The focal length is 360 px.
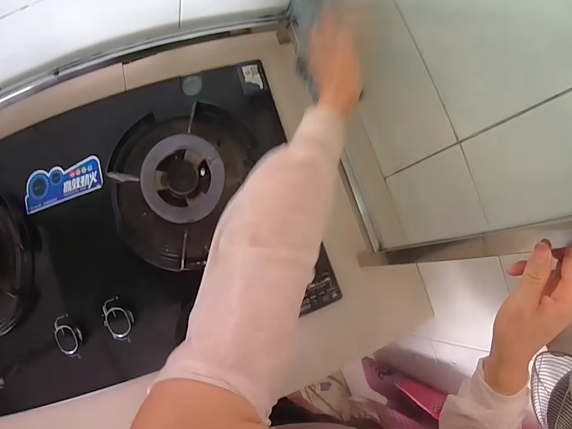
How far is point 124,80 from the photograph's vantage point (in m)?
0.526

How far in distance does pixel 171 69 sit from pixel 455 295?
2.109ft

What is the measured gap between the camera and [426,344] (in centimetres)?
61.9

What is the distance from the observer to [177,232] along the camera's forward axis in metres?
0.494

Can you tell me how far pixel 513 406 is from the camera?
263 millimetres

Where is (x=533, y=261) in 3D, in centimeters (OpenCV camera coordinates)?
(19.6, 3.9, 23.4)

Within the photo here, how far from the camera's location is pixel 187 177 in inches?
19.33

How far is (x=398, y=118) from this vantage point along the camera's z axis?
46.0 cm

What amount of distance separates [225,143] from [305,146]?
177 mm

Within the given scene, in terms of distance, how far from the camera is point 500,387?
25.9 cm

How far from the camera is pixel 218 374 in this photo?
220mm

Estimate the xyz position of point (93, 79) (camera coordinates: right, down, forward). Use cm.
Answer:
(-34.9, -22.9, 53.2)

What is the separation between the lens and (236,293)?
0.292 m

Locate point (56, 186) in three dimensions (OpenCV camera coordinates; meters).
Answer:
(-0.361, -0.041, 0.470)
